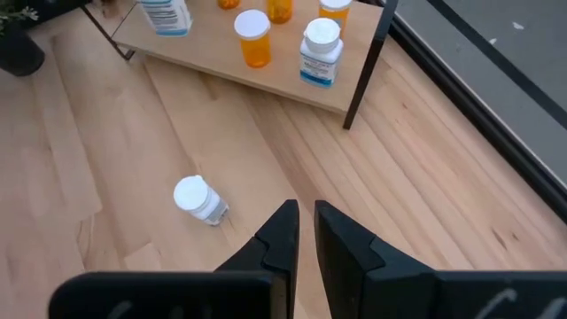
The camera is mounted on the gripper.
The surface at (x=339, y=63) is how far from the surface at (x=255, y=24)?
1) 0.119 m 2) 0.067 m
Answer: 1
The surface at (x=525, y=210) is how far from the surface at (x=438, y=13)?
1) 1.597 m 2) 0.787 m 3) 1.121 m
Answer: 1
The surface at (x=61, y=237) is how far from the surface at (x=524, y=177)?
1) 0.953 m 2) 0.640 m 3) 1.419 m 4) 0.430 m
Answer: 2
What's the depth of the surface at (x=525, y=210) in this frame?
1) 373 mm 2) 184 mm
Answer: 1
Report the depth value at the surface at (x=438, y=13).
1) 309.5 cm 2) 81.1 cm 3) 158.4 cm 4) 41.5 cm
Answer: 3
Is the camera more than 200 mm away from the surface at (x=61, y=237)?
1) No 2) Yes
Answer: 2
